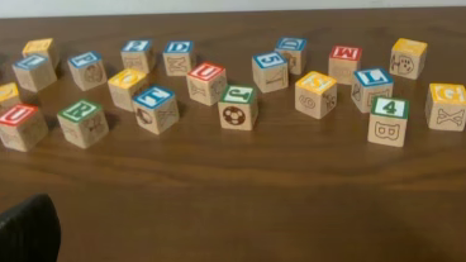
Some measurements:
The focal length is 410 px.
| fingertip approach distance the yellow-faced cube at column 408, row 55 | 0.329 m. |
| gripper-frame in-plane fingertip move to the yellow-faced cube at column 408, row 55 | 0.157 m to the right, then 0.089 m down. |
